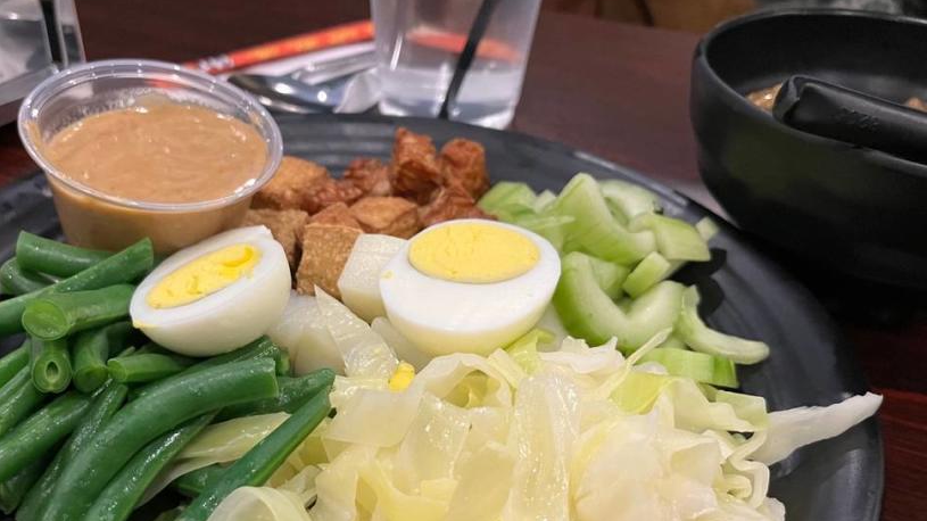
Can you estimate how wide the halved boiled egg near (469, 286) actually is, in millimeters? Roughly is fine.
48
How far does the halved boiled egg near (469, 286) sit from the clear plastic cup near (122, 93), in millimeters? Roughly is fine.
133
Give me the width of the clear plastic cup near (122, 93), please. Answer in millimeters. Roughly is fine.
75
How far away does the halved boiled egg near (469, 286) sit from the point where this was shot, in millimeters? Roughly is fine.
364
